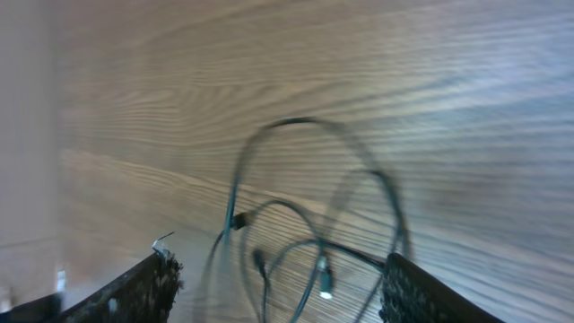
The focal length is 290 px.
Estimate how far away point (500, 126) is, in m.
0.206
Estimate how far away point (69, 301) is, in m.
0.730
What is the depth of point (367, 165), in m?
0.265
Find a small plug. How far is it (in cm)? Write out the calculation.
Pixel: (324, 267)
Opposite edges: (323, 255), (327, 298)
Span in pixels = sqrt((327 - 323)^2 + (298 - 255)^2) = 43 px
Real span ≈ 4.5 cm
Distance from the camera = focal length * real span / span in pixels = 290 * 4.5 / 43 = 30.3 cm
